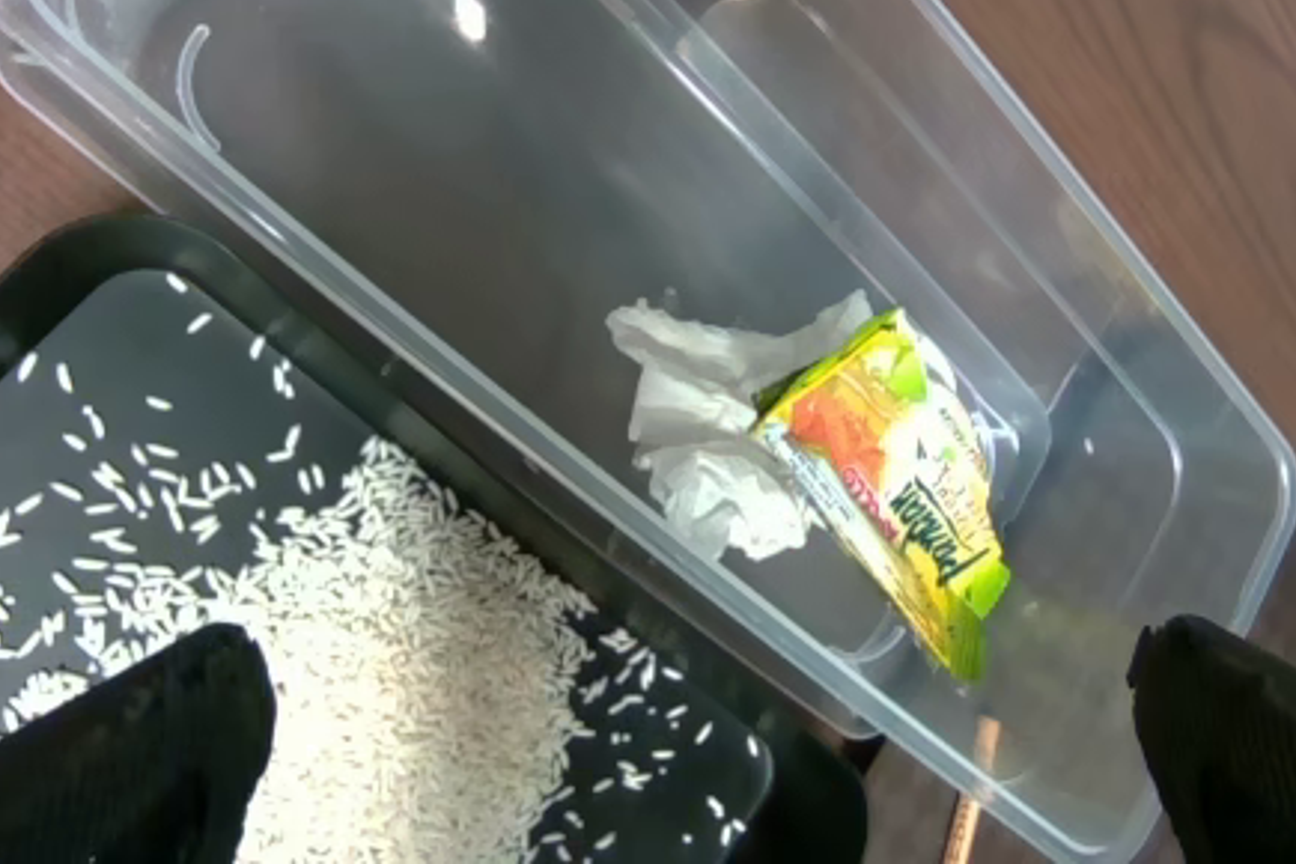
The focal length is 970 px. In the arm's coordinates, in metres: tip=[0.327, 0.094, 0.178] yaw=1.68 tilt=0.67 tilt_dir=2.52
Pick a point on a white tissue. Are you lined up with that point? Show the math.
White tissue: at (719, 481)
Going straight down, the gripper lands at: (367, 464)
Offset right in the image ~ 0.084 m
Offset up in the image ~ -0.003 m
Image right, in the arm's axes = (cos(yaw), sin(yaw)) = (cos(1.68), sin(1.68)) = (-0.109, 0.994)
Image up, in the arm's axes = (-sin(yaw), cos(yaw)) = (-0.994, -0.109)
Move = offset right * image right + offset up * image up = 0.084 * (-0.109, 0.994) + (-0.003) * (-0.994, -0.109) = (-0.006, 0.084) m
Target = tip + move = (0.327, 0.094) + (-0.006, 0.084) = (0.321, 0.178) m
Distance to move = sqrt((-0.006)**2 + 0.084**2) = 0.084 m
Lined up (within 0.02 m)? 0.084 >= 0.02, so no
